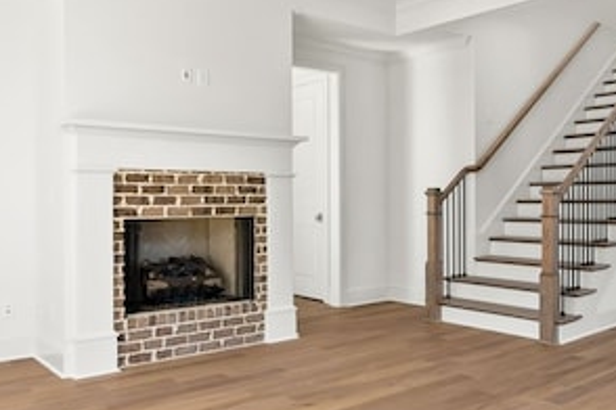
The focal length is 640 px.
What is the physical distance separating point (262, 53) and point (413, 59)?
7.25 ft

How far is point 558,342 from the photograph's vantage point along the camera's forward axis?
4.57 meters

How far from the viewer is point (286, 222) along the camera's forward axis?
4854mm

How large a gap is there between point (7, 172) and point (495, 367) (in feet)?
11.3

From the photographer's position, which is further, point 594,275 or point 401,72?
point 401,72

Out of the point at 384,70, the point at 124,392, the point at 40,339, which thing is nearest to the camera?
the point at 124,392

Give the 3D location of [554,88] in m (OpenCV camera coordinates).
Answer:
(2.56, -1.21, 6.55)

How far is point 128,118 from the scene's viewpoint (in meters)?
4.16

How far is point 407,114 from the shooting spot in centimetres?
648

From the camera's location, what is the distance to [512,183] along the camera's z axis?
6.22m

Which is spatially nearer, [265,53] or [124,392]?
[124,392]

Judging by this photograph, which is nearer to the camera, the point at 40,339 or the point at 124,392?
the point at 124,392

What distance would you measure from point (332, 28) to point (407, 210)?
202 centimetres

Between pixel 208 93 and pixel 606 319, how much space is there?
3.61 meters

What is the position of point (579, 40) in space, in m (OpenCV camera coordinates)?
(2.92, -1.77, 6.77)

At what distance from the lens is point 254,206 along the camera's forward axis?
472cm

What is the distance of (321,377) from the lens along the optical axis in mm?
3865

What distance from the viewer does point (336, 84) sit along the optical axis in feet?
20.3

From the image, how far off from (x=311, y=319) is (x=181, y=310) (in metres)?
1.60

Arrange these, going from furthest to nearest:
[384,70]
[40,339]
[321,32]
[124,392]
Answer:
1. [384,70]
2. [321,32]
3. [40,339]
4. [124,392]

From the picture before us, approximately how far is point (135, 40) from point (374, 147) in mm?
2972

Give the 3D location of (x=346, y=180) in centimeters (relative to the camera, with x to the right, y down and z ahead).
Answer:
(39, -24, 627)

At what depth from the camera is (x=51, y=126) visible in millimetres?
4162
